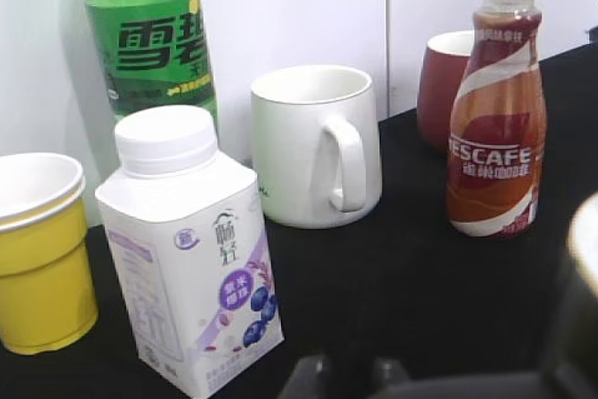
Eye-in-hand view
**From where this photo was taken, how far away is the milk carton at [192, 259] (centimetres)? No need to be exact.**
Depth: 25 centimetres.

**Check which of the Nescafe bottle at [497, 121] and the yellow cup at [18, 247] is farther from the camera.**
The Nescafe bottle is deeper.

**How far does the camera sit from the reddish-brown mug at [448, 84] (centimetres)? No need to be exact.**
The camera is 48 centimetres from the reddish-brown mug at [448, 84].

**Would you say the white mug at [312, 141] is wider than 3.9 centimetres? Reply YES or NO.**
YES

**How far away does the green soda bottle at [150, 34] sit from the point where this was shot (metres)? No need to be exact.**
The camera is 0.32 metres from the green soda bottle at [150, 34].

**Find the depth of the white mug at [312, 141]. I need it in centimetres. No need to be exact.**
Somewhere near 38 centimetres.

